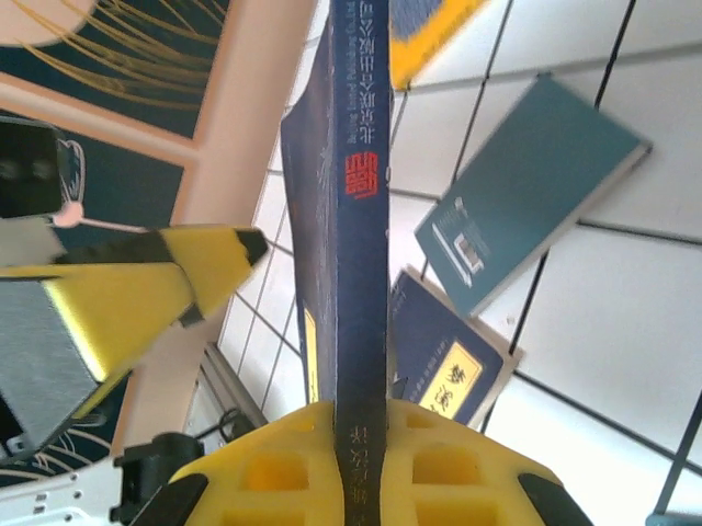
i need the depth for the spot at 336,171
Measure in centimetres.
Roughly 6.6 centimetres.
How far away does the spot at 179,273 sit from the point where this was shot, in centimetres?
Estimated at 14.8 centimetres.
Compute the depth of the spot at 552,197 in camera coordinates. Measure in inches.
The camera is 10.3 inches from the spot at 552,197.
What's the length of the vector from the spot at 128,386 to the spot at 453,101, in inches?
My estimate is 25.8 inches.
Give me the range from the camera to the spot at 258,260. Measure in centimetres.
Estimated at 24.6 centimetres.
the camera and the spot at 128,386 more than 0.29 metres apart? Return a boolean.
true
